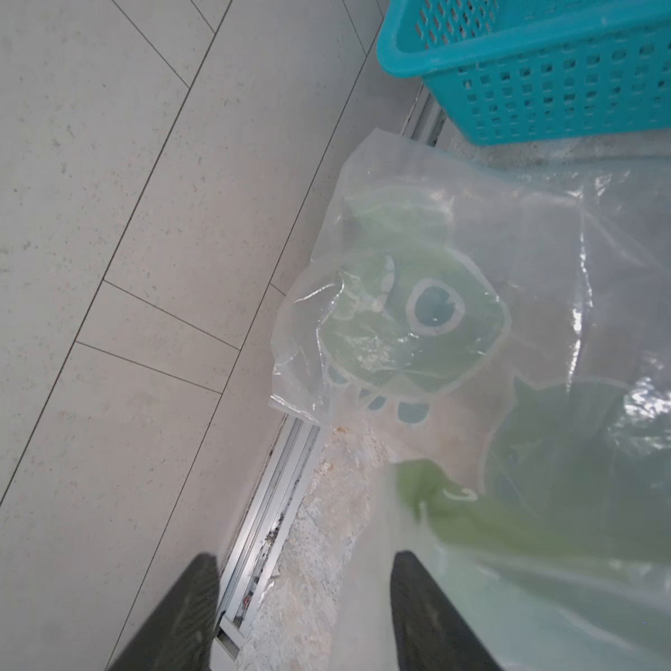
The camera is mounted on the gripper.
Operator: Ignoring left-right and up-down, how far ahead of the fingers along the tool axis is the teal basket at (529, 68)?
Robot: That'd be 7 in.
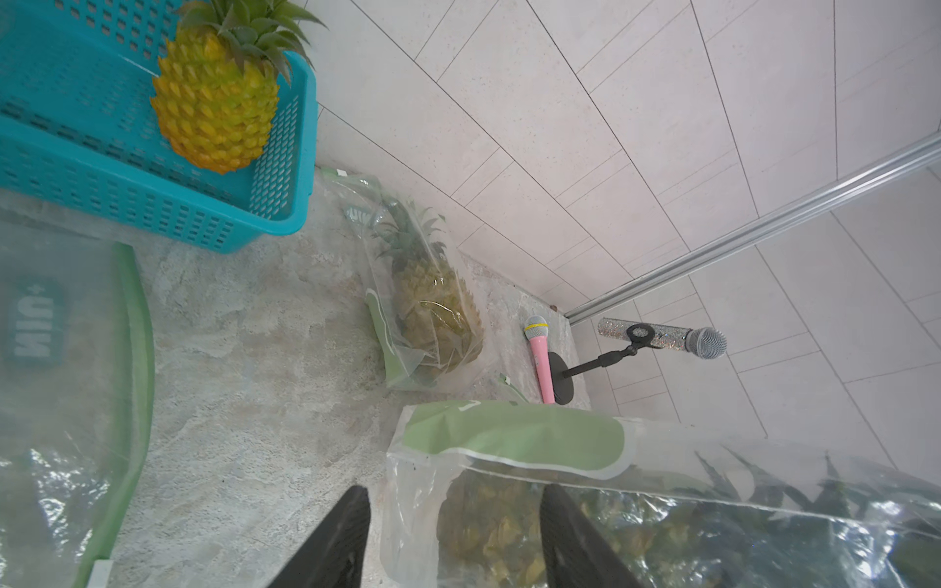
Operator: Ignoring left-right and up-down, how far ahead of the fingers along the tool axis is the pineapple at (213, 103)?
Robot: That'd be 11 in.
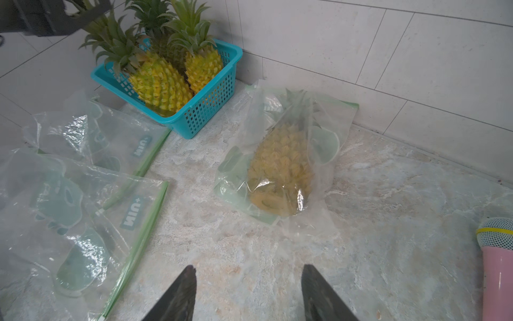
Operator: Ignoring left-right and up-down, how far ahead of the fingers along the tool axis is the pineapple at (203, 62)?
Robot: That'd be 16 in.
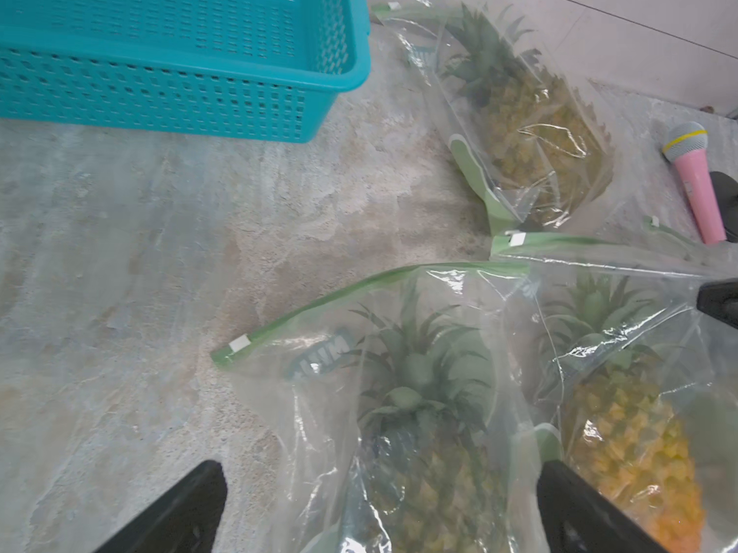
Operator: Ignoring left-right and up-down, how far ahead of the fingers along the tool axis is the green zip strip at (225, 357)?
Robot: That'd be 6 in.
